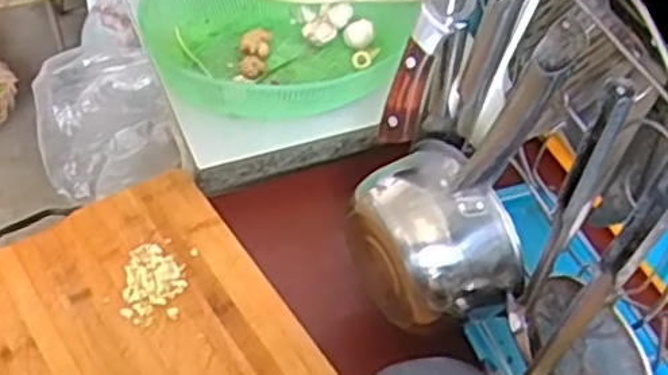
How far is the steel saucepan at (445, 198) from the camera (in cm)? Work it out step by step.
Opposite edges: (347, 238), (586, 44)
Actual size ≈ 24.3 cm
Size in the image = √((586 − 347)² + (238 − 44)²) = 308 px
Focal length ≈ 830 px
Distance = focal length × actual size ÷ size in the image = 830 × 24.3 ÷ 308 = 65.5 cm
